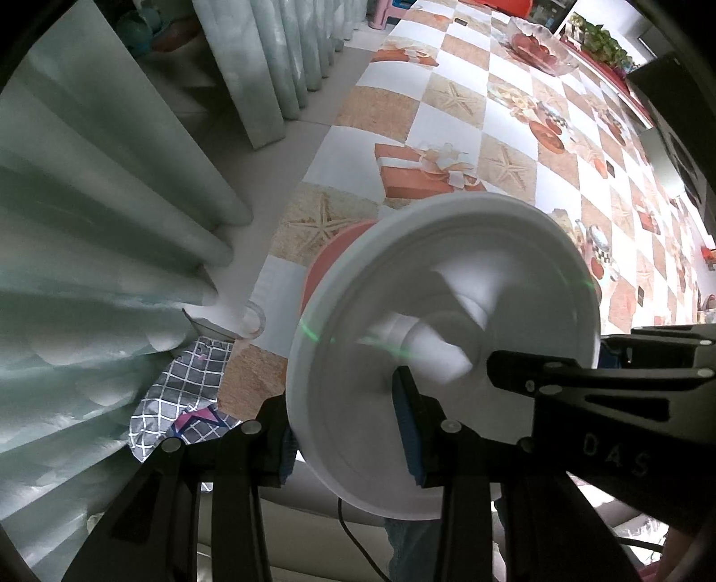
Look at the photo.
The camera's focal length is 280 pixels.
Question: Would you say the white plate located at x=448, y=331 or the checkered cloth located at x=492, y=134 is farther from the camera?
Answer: the checkered cloth

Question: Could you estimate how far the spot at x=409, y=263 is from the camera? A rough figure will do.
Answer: 10 centimetres

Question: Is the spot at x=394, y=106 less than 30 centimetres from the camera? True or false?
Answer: true

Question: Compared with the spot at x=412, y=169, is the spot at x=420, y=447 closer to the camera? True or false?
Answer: true

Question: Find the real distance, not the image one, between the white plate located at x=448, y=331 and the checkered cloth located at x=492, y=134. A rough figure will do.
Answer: 22 centimetres

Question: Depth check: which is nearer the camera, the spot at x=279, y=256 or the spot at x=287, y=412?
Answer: the spot at x=287, y=412

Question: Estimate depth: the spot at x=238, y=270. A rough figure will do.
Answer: 76 centimetres

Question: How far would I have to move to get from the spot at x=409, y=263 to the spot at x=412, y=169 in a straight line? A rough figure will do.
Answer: 14 centimetres

